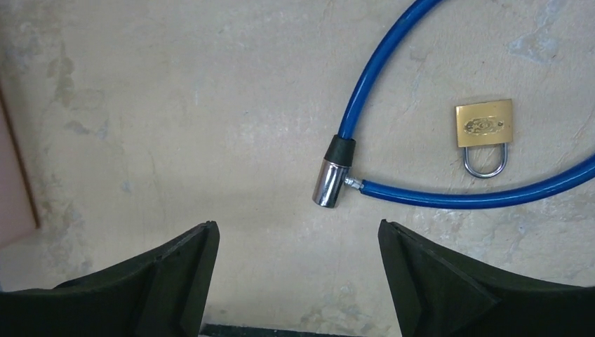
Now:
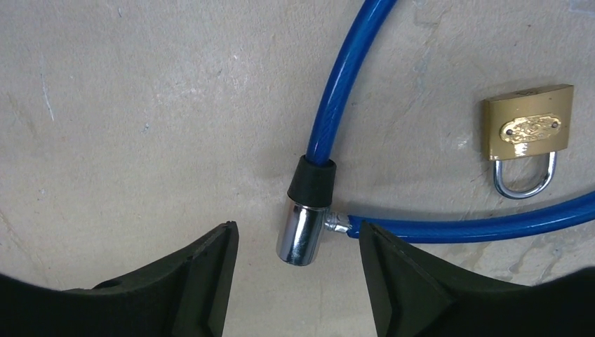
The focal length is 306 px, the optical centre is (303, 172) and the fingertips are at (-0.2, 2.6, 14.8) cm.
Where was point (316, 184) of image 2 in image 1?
[341, 150]
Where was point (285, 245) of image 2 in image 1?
[318, 191]
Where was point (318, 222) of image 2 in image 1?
[341, 175]
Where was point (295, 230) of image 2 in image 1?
[326, 181]
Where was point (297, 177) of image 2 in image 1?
[330, 146]
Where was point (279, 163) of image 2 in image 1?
[322, 140]
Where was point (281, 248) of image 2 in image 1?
[316, 194]
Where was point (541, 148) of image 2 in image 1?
[492, 139]
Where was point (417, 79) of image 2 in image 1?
[411, 92]
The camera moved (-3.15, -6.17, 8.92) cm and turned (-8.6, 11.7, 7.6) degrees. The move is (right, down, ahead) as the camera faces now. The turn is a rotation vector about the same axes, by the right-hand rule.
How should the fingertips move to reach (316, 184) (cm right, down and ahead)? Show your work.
Same point in image 1: (341, 150)
Lens distortion: small
Without the rotation = (341, 150) rotated by (8.6, -11.7, -7.6) degrees = (272, 102)
Shift in y = 102 - 184 = -82 px
Pixels from centre = 102 - 172 = -70 px
Depth = (focal length · move down - pixels from centre · move ahead) / shift = (306 · (-6.17) - (-70) · 8.92) / (-82) = (-1888.02 - (-624.4)) / (-82) = -1263.62 / (-82) = 15.4 cm
Right of the camera = (x - centre x) · depth / focal length = (316 - 303) · 15.4 / 306 = 0.7 cm
Down from the camera = (y - centre y) · depth / focal length = (184 - 172) · 15.4 / 306 = 0.6 cm
From the fingertips = (right, down, depth) - fingertips = (0.7, 0.6, 15.4) - (-0.2, 2.6, 14.8) = (0.9, -2.0, 0.6) cm
Between the fingers? no
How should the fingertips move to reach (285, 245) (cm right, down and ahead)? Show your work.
Same point in image 1: (318, 191)
Lens distortion: small
Without the rotation = (318, 191) rotated by (8.6, -11.7, -7.6) degrees = (254, 147)
Shift in y = 147 - 245 = -98 px
Pixels from centre = 147 - 172 = -25 px
Depth = (focal length · move down - pixels from centre · move ahead) / shift = (306 · (-6.17) - (-25) · 8.92) / (-98) = (-1888.02 - (-223)) / (-98) = -1665.02 / (-98) = 17.0 cm
Right of the camera = (x - centre x) · depth / focal length = (285 - 303) · 17.0 / 306 = -1.0 cm
Down from the camera = (y - centre y) · depth / focal length = (245 - 172) · 17.0 / 306 = 4.1 cm
From the fingertips = (right, down, depth) - fingertips = (-1.0, 4.1, 17.0) - (-0.2, 2.6, 14.8) = (-0.8, 1.5, 2.2) cm
Between the fingers? no
